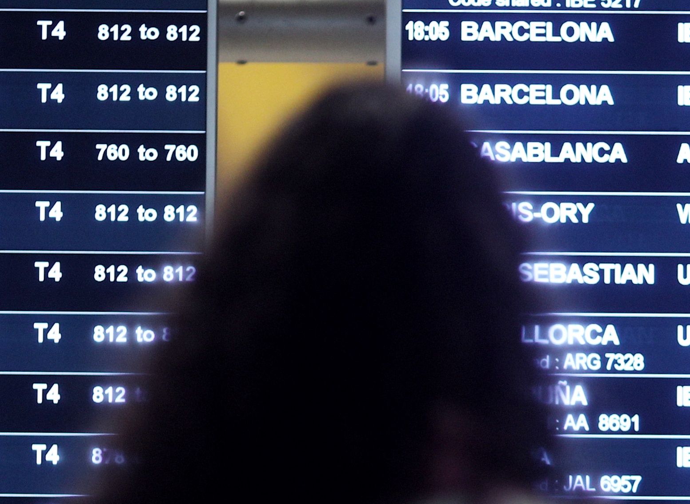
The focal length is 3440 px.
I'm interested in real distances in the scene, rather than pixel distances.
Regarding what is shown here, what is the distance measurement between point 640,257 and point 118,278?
2.69ft

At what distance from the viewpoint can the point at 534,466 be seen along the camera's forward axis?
245cm

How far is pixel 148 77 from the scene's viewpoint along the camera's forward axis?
17.9 ft

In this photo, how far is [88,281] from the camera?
5.41 metres

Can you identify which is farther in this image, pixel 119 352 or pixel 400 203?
pixel 119 352

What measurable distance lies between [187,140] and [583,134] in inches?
24.5

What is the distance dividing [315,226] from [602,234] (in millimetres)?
2946

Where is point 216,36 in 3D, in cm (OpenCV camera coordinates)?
(-21, -34, 554)

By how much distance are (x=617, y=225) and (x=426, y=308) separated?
2.98 metres

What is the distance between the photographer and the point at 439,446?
8.00 ft

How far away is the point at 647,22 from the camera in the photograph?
5.46 m

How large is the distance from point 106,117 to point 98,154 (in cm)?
6

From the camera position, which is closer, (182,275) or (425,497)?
(425,497)

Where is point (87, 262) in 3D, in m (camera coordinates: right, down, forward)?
(-0.41, 0.02, 5.41)

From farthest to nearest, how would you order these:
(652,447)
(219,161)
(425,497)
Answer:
(219,161) > (652,447) > (425,497)

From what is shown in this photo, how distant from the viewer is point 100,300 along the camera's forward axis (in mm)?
5406

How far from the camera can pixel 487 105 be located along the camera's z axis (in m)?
5.47

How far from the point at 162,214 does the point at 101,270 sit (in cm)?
13

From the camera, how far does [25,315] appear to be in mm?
5396

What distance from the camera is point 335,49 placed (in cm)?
616

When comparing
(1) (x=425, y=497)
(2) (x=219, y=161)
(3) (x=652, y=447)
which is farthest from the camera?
(2) (x=219, y=161)

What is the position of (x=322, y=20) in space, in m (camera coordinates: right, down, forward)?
(-0.04, -0.41, 6.12)

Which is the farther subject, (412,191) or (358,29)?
(358,29)
